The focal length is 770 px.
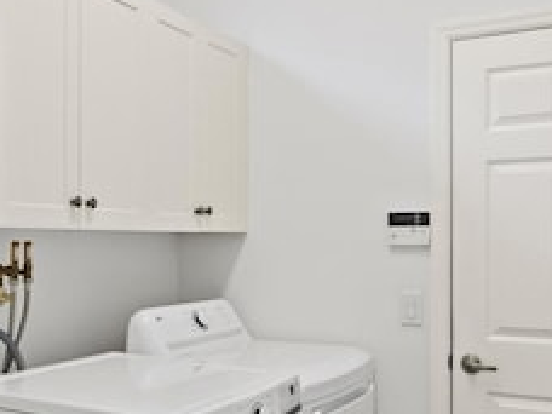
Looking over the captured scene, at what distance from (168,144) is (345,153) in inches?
28.2

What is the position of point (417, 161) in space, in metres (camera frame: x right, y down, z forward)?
(0.48, -0.16, 2.83)

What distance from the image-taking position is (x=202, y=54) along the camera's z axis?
9.20ft

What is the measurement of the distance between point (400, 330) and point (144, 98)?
1234mm

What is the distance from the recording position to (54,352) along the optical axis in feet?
8.23

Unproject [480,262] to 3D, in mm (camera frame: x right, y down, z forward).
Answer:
(678, 196, 2726)

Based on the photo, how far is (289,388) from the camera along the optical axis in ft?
6.81

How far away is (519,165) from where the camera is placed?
269 centimetres

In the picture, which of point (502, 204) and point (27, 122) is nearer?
point (27, 122)

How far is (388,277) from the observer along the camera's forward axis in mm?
2856

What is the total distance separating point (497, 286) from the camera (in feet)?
8.86

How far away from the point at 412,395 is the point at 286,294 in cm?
60

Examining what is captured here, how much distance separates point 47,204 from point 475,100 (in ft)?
4.99

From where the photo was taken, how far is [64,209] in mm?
2075

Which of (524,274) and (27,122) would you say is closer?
(27,122)

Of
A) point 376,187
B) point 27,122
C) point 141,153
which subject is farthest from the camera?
point 376,187

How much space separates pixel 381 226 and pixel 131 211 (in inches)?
38.1

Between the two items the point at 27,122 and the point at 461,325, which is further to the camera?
the point at 461,325

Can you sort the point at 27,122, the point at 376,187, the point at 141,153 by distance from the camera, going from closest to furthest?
the point at 27,122
the point at 141,153
the point at 376,187

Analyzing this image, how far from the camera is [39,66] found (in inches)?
78.5

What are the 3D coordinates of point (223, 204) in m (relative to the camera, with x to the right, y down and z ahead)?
(-0.21, -0.01, 2.93)

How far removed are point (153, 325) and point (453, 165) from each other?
1.18m

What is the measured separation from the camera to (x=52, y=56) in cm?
204
